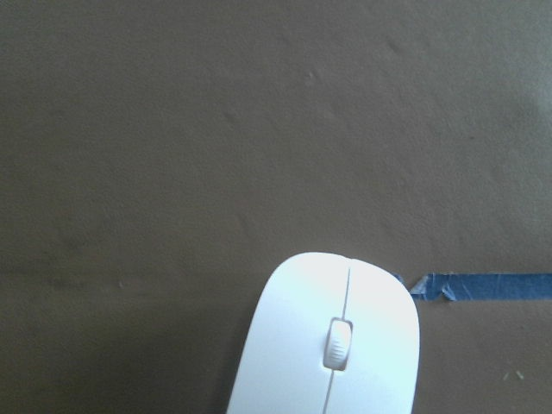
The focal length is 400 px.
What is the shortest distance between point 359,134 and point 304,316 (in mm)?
71

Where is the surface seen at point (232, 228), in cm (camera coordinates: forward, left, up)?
(14.8, 1.6, -0.7)

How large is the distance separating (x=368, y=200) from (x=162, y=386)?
10.2 centimetres

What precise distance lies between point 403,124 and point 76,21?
128mm

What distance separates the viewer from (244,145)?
149 mm

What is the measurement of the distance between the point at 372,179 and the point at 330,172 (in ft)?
0.052

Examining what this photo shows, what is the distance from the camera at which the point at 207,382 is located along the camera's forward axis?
0.147 metres

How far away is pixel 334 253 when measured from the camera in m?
0.150

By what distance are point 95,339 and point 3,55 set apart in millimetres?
109

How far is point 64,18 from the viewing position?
0.485 ft

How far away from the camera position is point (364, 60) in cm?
15.2

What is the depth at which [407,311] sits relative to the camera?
131mm

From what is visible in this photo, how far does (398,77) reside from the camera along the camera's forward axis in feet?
0.501

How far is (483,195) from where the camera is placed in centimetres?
15.3

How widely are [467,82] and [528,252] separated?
0.227 feet

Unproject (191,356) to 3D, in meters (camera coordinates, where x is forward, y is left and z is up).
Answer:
(0.147, 0.031, -0.054)

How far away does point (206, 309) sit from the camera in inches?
5.80

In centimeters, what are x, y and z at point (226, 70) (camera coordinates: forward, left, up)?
(15.0, 1.9, 5.2)
